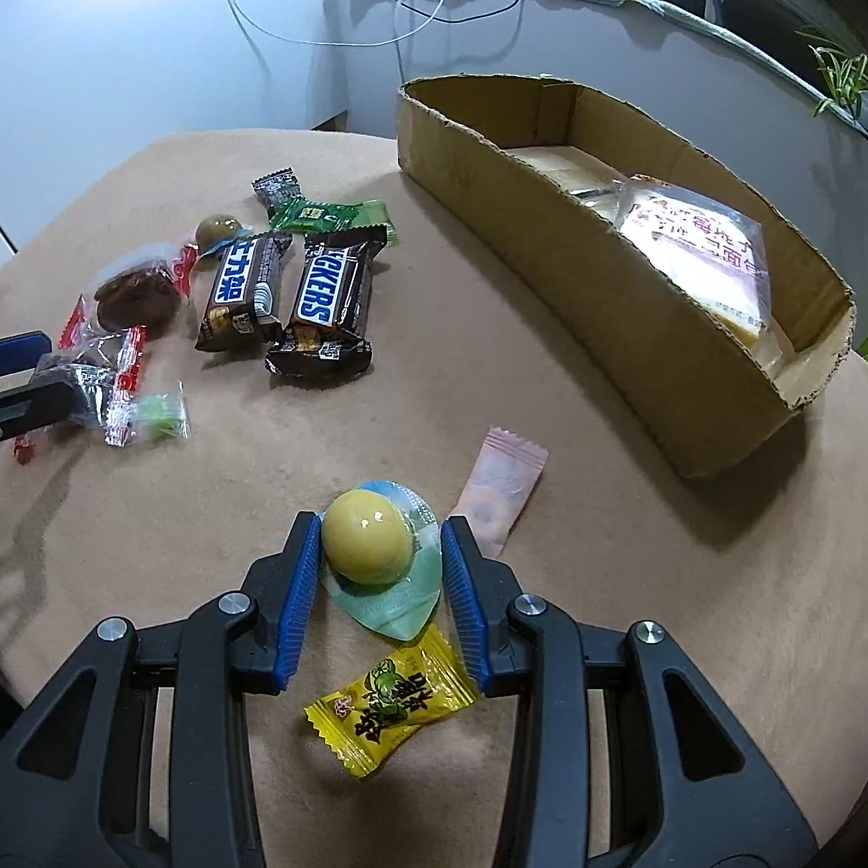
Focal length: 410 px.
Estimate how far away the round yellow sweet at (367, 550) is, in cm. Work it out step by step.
True span: about 2.7 cm
Endpoints: (367, 491), (367, 584)
Span in the image = 584 - 491 = 93 px
Distance from the camera = focal length * true span / span in the image = 410 * 2.7 / 93 = 11.9 cm
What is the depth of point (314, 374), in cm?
15.9
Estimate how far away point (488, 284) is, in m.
0.182
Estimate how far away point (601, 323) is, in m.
0.139
